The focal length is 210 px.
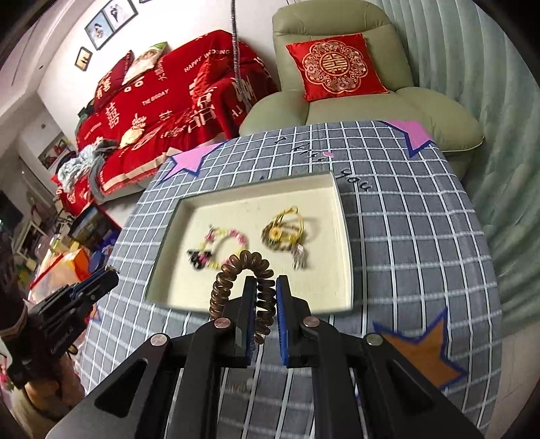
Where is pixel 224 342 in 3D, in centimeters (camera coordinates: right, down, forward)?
(-1.4, 4.1, 6.8)

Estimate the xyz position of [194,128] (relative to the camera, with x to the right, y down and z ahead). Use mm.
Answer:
(-347, -505, 899)

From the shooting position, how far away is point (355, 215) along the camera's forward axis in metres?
0.28

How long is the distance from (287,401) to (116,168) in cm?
171.3

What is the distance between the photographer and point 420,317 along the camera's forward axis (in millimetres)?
177

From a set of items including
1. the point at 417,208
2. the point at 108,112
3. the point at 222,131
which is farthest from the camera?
the point at 108,112

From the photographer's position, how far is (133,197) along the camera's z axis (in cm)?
158.6

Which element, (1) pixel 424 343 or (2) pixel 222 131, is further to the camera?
(2) pixel 222 131

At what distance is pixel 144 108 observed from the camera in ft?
4.45

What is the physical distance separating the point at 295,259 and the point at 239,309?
19.1 cm

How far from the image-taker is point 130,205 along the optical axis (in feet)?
5.04

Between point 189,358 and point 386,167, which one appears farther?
point 386,167

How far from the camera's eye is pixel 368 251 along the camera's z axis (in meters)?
0.25

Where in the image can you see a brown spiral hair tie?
[236,274]

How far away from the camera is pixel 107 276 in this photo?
0.535 feet

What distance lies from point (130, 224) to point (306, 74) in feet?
3.15

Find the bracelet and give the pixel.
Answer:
(222, 248)

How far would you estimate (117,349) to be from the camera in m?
0.27

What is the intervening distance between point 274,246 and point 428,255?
21.9cm
